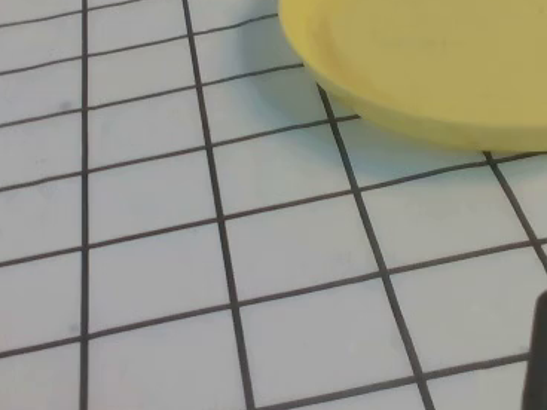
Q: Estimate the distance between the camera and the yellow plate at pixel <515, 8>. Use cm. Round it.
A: approximately 37 cm
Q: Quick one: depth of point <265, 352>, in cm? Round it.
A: approximately 27 cm
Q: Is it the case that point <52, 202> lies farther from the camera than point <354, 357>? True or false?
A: true
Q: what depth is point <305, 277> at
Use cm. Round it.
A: approximately 29 cm
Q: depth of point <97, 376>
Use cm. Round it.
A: approximately 27 cm
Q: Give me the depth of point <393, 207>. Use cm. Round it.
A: approximately 30 cm
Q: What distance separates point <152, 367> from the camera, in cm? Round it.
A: approximately 27 cm
